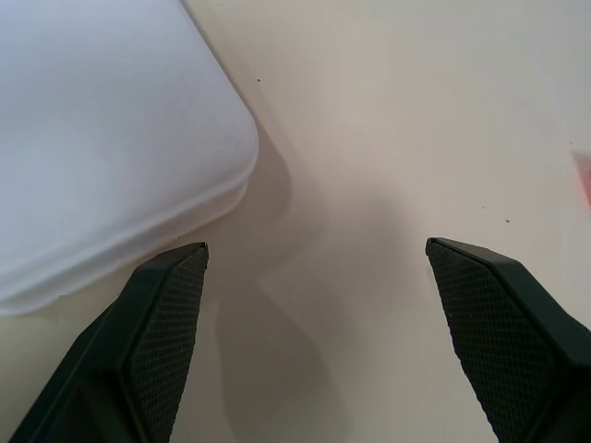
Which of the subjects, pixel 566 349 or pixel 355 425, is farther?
pixel 355 425

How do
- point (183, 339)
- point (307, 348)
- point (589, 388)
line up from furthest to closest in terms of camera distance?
point (307, 348)
point (183, 339)
point (589, 388)

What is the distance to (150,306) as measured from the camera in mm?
63

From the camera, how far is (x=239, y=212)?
0.116m

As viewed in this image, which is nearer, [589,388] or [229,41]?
[589,388]

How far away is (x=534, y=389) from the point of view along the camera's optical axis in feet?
0.199

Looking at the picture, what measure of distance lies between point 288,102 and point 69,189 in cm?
8.1

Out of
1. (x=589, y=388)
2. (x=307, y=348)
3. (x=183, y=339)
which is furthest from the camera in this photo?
(x=307, y=348)

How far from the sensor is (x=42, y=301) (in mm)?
89

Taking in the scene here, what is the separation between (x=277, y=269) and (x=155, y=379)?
0.056 m

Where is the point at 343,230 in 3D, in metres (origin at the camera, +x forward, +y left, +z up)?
(0.126, -0.019, -0.003)

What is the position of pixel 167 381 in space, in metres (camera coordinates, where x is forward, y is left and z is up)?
(0.069, 0.024, -0.031)

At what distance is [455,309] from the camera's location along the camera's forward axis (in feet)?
0.287

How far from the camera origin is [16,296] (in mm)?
83

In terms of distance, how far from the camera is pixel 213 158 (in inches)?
3.95

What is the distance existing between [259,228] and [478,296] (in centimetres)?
6.6

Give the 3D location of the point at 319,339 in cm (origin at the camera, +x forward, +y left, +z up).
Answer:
(11.0, -0.9, -3.6)

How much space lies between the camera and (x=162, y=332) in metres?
0.067

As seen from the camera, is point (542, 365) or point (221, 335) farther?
point (221, 335)

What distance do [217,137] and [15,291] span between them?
0.201 ft

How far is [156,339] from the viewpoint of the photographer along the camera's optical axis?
0.211 ft
